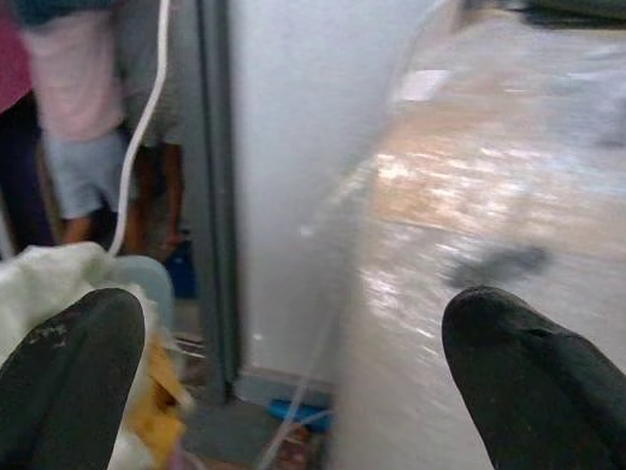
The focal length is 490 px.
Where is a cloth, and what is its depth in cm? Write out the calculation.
Location: (76, 83)
Opposite edges: (33, 84), (114, 70)
Size in the image = sqrt((114 - 33)^2 + (84 - 70)^2) = 82 px
True size: about 16.6 cm
Depth = focal length * true size / size in the image = 490 * 16.6 / 82 = 99.2 cm
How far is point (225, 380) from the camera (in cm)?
112.9
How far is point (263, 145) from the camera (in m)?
0.847
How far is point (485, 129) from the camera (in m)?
0.265
